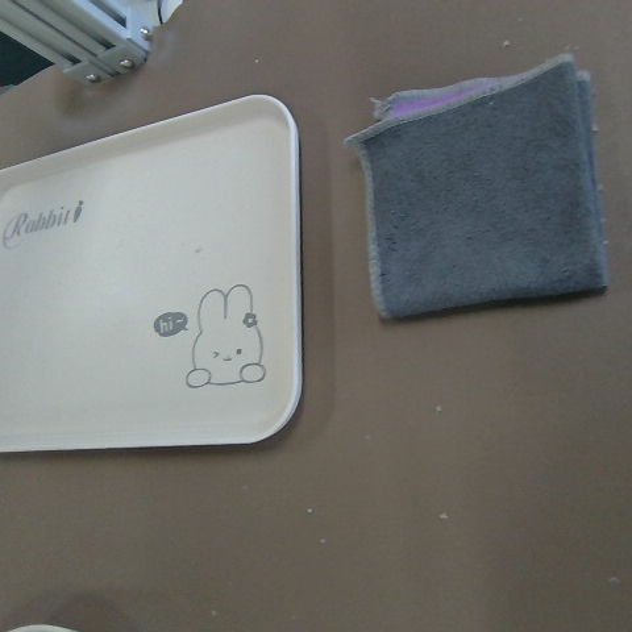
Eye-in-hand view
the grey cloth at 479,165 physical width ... 12.5 centimeters
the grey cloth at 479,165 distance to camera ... 33.4 centimeters
